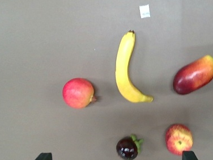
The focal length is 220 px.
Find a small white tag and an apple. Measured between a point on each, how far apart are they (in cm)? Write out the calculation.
Small white tag: pixel (144, 11), depth ≈ 55.5 cm
Apple: pixel (178, 138), depth ≈ 53.9 cm
Offset across the image ≈ 32.7 cm
Depth offset = 55.5 - 53.9 = 1.6 cm
Straight-line distance = √(offset across the image² + depth offset²) = √(32.7² + 1.6²) = 32.7 cm
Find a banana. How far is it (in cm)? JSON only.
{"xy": [122, 69], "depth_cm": 55.5}
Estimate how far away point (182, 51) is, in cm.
56.5
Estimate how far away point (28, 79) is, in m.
0.607
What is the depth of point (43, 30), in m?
0.582
